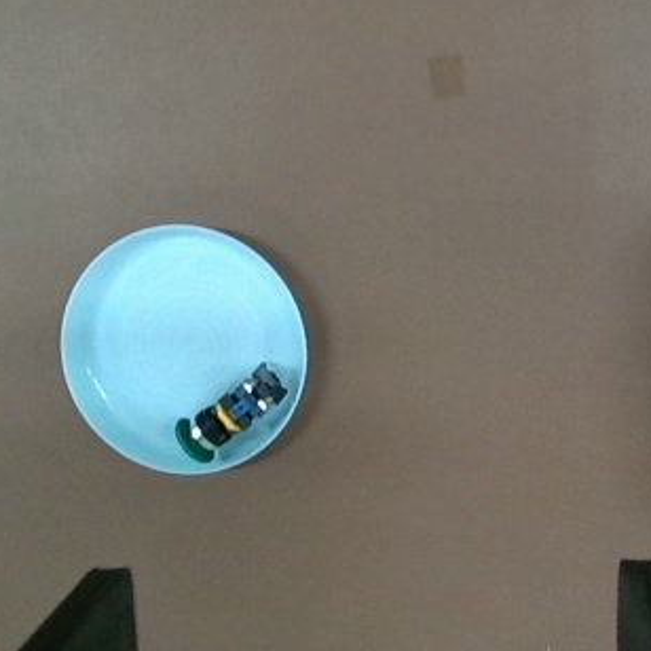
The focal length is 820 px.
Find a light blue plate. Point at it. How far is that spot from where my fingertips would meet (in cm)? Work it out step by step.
Where the fingertips would meet: at (382, 580), depth ≈ 16.4 cm
Light blue plate: at (180, 309), depth ≈ 61.0 cm
Ahead = object depth − fingertip depth = 61.0 − 16.4 = 44.6 cm
Right of the fingertips ≈ -17.8 cm
Down from the fingertips ≈ -3.4 cm
Distance = √(ahead² + right² + down²) = √(44.6² + (-17.8)² + (-3.4)²) = 48.1 cm
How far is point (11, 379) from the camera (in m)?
0.628
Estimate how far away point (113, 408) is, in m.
0.620
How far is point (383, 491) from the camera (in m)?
0.615
